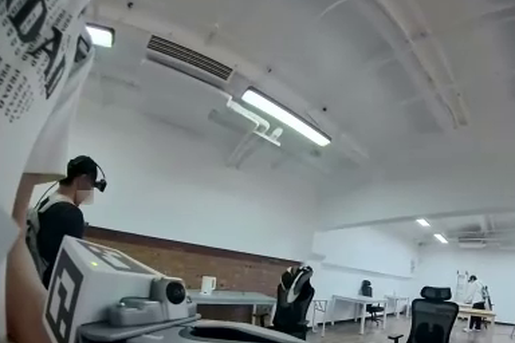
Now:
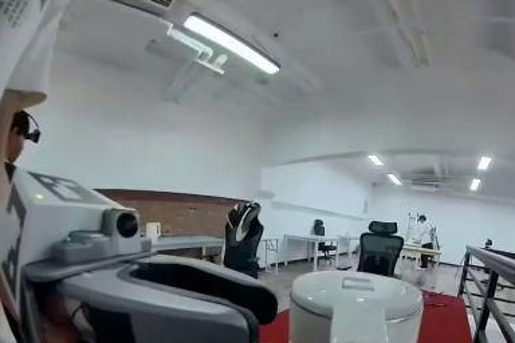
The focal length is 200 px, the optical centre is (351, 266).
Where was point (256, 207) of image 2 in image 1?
[309, 270]
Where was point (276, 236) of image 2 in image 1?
[325, 297]
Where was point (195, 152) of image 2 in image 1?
[253, 215]
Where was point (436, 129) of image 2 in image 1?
[482, 189]
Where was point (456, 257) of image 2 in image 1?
[510, 317]
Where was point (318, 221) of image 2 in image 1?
[366, 282]
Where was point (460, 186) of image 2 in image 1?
[508, 240]
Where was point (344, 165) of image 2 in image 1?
[391, 228]
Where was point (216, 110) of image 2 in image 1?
[273, 178]
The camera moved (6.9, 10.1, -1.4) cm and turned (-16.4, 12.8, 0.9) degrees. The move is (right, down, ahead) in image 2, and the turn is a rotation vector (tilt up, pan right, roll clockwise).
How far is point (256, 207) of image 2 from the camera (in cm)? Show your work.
Match in image 1: (309, 270)
Lens distortion: too large to triangulate
Depth by eye ≈ 217.5 cm
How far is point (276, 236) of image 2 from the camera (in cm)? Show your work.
Match in image 1: (325, 297)
Lens distortion: small
With the camera's turn undone = (325, 297) rotated by (16.4, -12.8, -0.9) degrees = (277, 240)
Shift in y = 240 - 236 = 4 px, too small to triangulate
Depth by eye ≈ 416.1 cm
